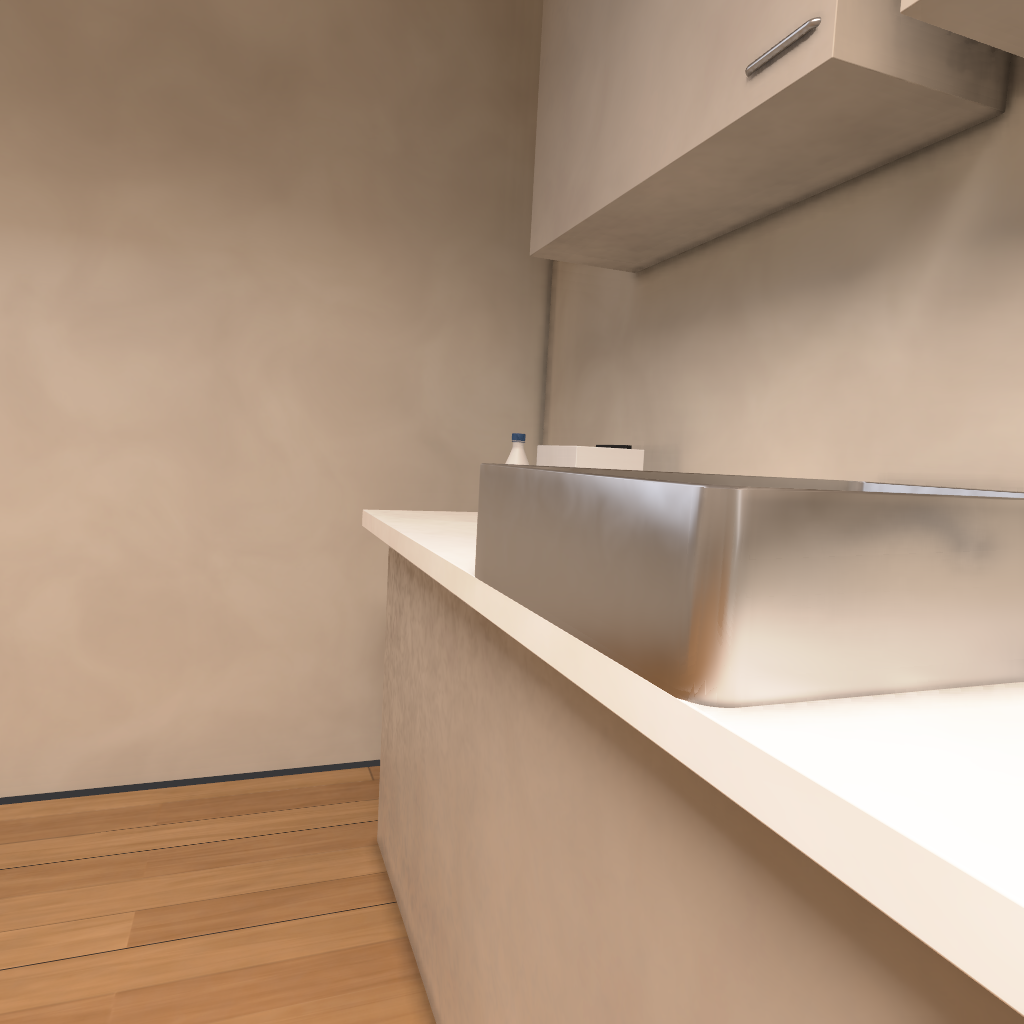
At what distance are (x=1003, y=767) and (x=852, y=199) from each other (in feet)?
3.835

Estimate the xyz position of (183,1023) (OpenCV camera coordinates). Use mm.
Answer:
(-614, 957, 1328)

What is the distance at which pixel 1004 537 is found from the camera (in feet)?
1.865

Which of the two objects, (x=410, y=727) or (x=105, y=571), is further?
(x=105, y=571)

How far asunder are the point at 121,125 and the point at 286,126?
0.462 metres

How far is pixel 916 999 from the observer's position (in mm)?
402

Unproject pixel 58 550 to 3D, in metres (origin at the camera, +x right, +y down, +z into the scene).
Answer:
(-1.340, 0.114, 2.097)

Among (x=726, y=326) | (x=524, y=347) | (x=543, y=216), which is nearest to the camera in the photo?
(x=726, y=326)

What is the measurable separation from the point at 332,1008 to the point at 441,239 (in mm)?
2150

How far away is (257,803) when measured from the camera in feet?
7.054

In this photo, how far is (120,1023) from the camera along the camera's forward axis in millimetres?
1321

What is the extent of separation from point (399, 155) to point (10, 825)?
90.71 inches

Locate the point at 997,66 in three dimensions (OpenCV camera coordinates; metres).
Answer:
(0.690, -0.634, 1.010)

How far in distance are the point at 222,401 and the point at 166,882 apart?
1.341 metres

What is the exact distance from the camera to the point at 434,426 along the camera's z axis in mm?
2455

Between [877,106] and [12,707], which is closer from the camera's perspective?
[877,106]

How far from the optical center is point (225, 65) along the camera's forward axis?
2.131 metres

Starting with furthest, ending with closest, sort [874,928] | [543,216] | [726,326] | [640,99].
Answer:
[543,216] > [726,326] > [640,99] > [874,928]

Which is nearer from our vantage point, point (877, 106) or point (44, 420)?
point (877, 106)

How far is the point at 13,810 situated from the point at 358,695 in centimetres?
101.6

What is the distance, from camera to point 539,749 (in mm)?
917

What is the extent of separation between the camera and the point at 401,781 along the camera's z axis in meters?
1.696

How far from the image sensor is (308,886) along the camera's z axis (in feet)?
5.773
